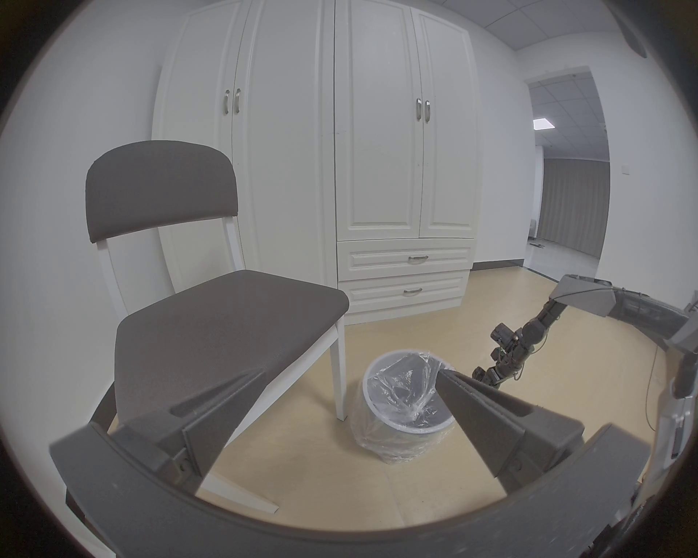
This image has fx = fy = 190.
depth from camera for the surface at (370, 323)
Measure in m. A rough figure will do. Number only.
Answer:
1.00
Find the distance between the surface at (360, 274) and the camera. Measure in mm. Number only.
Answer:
866
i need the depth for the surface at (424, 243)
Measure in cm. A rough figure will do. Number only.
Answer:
87
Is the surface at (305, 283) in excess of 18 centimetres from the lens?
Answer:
yep
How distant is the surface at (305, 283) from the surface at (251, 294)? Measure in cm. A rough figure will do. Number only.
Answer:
11
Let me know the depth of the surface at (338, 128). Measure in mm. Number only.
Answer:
614
